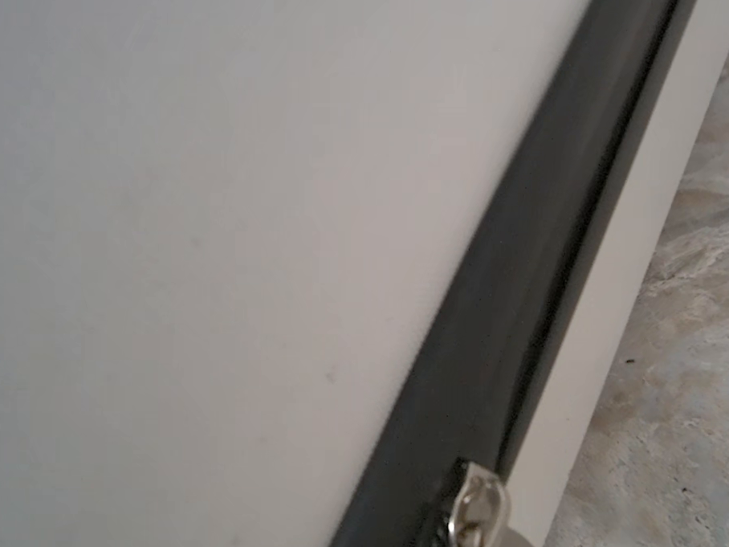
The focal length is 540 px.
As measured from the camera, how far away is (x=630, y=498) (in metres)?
0.159

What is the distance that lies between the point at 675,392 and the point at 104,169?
181mm

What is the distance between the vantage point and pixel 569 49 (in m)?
0.080

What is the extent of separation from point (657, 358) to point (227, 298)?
0.174 meters

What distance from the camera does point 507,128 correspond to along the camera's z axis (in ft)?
0.235

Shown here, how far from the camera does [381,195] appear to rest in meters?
0.060

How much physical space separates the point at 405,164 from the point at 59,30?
31 mm

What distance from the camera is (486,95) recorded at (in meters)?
0.069

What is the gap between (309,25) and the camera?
56 mm

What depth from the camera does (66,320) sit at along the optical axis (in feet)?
0.162

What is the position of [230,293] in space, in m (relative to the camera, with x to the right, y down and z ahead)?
(-0.012, 0.002, 0.054)

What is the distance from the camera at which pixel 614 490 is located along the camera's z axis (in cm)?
16.2

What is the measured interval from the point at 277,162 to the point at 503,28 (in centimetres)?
3.5

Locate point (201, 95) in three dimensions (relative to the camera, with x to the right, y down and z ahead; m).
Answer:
(-0.014, -0.014, 0.052)

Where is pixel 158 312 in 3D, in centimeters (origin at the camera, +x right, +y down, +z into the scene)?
(-1.8, 0.4, 5.1)

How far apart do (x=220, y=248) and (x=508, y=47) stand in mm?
44

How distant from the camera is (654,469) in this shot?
0.159 metres
